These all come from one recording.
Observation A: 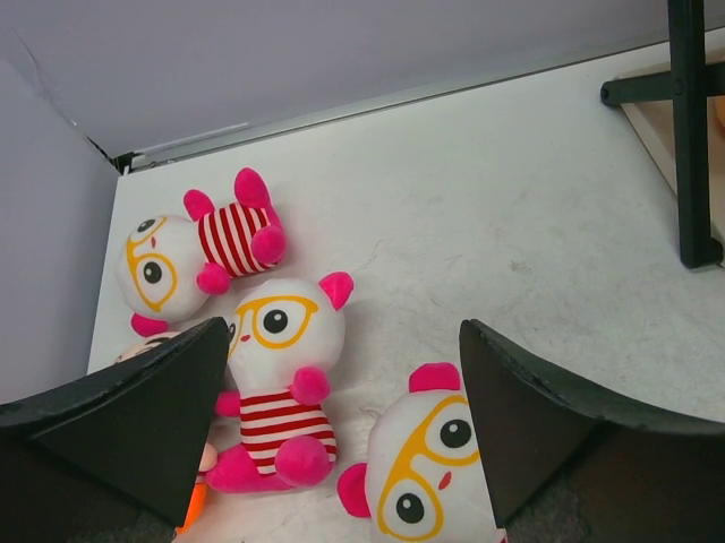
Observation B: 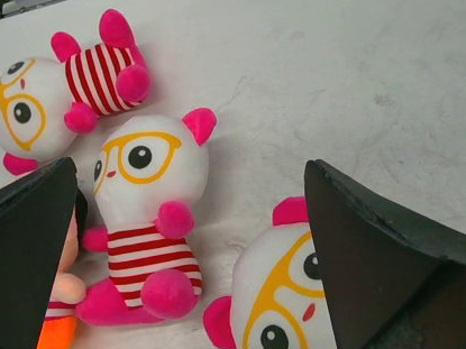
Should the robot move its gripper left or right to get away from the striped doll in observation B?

right

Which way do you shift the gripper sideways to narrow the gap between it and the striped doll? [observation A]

left

